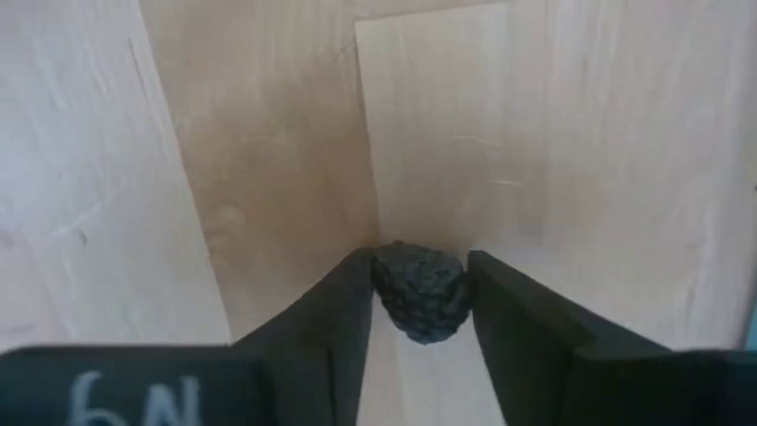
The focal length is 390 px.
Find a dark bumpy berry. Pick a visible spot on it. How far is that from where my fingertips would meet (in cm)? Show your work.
Where the fingertips would meet: at (415, 280), depth ≈ 10.9 cm
Dark bumpy berry: at (420, 290), depth ≈ 9.4 cm
Ahead = object depth - fingertip depth = 9.4 - 10.9 = -1.5 cm
Right of the fingertips ≈ 0.0 cm
Down from the fingertips ≈ 0.0 cm
Distance = sqrt(ahead^2 + right^2 + down^2) = sqrt((-1.5)^2 + 0.0^2 + 0.0^2) = 1.5 cm
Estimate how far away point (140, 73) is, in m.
0.083
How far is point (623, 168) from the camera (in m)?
0.101
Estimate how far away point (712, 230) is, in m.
0.109
